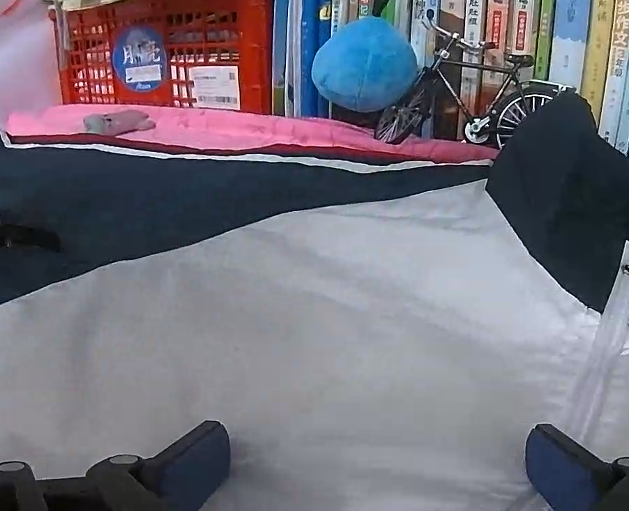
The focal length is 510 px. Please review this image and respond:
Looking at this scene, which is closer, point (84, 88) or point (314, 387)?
point (314, 387)

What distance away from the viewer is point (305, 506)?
4.78 inches

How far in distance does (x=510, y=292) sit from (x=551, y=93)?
0.708 feet

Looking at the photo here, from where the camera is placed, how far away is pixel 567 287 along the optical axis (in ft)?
0.683

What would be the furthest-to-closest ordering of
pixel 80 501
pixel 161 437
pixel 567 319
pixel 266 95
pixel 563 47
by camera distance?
1. pixel 266 95
2. pixel 563 47
3. pixel 567 319
4. pixel 161 437
5. pixel 80 501

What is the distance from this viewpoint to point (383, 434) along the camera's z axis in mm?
143

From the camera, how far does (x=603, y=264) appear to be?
8.77 inches

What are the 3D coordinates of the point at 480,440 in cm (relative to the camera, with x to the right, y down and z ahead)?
(4.8, 5.4, 14.1)

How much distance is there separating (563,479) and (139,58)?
55.8 cm

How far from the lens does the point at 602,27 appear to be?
0.322 meters

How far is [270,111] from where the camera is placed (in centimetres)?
45.6

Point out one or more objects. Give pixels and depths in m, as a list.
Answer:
- jacket (339,321): 0.193 m

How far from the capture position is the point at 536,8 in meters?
0.335

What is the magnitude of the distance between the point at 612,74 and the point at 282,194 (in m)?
0.259

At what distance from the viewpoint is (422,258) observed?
0.225 metres

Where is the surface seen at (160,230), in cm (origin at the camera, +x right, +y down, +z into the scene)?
(-7.7, -1.4, 25.6)

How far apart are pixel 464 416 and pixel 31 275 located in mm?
186

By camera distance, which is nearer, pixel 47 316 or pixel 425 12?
pixel 47 316
